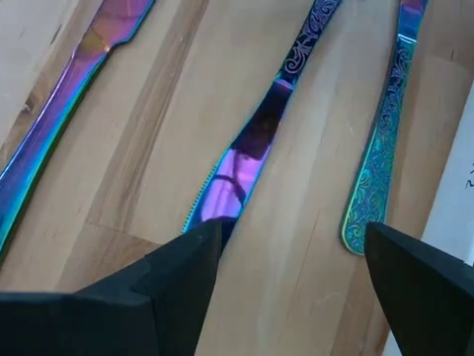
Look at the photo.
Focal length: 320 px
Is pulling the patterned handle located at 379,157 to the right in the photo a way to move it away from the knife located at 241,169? yes
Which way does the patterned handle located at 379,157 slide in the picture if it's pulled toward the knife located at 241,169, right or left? left
